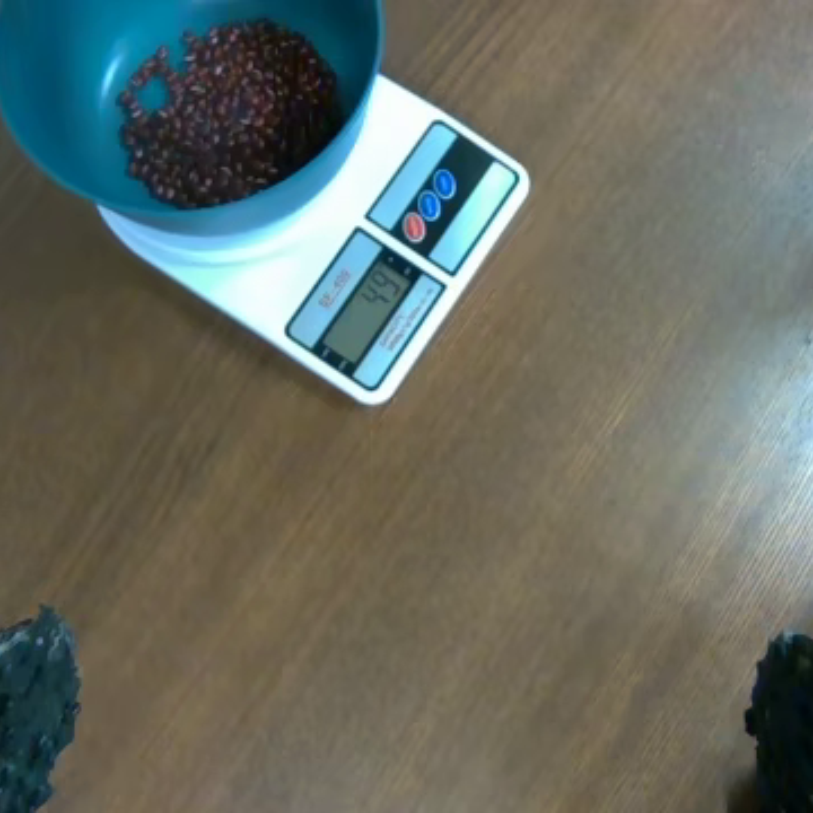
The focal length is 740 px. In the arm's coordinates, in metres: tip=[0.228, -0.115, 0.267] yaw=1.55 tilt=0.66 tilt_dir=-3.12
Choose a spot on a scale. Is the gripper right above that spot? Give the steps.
Scale: pixel (344, 281)
Spot straight below the gripper: (445, 585)
Error right in the picture ≈ -0.051 m
Error up in the picture ≈ 0.152 m
Picture right, in the arm's axes = (cos(yaw), sin(yaw)) = (cos(1.55), sin(1.55)) = (0.021, 1.000)
Picture up, in the arm's axes = (-sin(yaw), cos(yaw)) = (-1.000, 0.021)
Move = error right * picture right + error up * picture up = -0.051 * (0.021, 1.000) + 0.152 * (-1.000, 0.021) = (-0.153, -0.048) m
New position = tip + move = (0.228, -0.115) + (-0.153, -0.048) = (0.075, -0.163) m
Length of the move = sqrt((-0.153)^2 + (-0.048)^2) = 0.160 m
Lined up (within 0.02 m)? 0.160 >= 0.02, so no
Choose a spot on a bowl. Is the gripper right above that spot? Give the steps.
Bowl: pixel (73, 46)
Spot straight below the gripper: (445, 585)
Error right in the picture ≈ -0.178 m
Error up in the picture ≈ 0.252 m
Picture right, in the arm's axes = (cos(yaw), sin(yaw)) = (cos(1.55), sin(1.55)) = (0.021, 1.000)
Picture up, in the arm's axes = (-sin(yaw), cos(yaw)) = (-1.000, 0.021)
Move = error right * picture right + error up * picture up = -0.178 * (0.021, 1.000) + 0.252 * (-1.000, 0.021) = (-0.256, -0.173) m
New position = tip + move = (0.228, -0.115) + (-0.256, -0.173) = (-0.028, -0.288) m
Length of the move = sqrt((-0.256)^2 + (-0.173)^2) = 0.309 m
Lined up (within 0.02 m)? 0.309 >= 0.02, so no
